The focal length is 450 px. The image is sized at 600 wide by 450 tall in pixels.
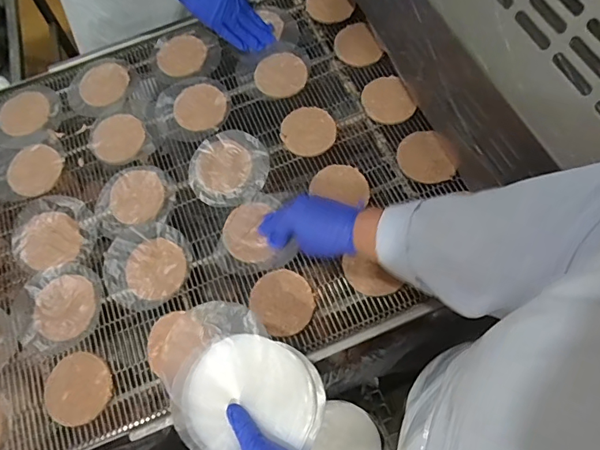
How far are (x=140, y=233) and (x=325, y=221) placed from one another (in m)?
0.280

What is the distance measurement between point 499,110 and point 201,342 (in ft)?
1.328

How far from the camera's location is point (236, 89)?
0.742 m

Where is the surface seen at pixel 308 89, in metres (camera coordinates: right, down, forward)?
(0.015, -0.222, 0.744)

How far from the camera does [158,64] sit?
770 mm

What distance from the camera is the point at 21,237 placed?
2.151 feet

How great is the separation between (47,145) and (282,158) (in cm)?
38.2

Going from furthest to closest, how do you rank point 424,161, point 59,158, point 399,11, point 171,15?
point 171,15
point 59,158
point 424,161
point 399,11

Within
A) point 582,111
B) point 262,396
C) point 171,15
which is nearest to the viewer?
point 582,111

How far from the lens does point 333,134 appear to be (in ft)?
2.268

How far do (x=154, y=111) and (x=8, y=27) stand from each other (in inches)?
31.72

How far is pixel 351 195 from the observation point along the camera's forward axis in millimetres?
649

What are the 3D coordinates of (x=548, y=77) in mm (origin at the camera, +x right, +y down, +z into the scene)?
(231, -138, 422)

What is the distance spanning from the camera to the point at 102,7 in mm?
874

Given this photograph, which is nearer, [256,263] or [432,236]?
[432,236]

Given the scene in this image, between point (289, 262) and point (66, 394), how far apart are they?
32.6cm

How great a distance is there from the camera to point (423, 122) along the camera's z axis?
677 mm

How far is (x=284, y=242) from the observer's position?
0.615 metres

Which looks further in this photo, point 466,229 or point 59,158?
point 59,158

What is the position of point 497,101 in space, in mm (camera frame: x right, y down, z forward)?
(206, -129, 471)

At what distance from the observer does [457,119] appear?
1.818 feet

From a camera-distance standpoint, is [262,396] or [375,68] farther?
[375,68]

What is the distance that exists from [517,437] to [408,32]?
20.33 inches
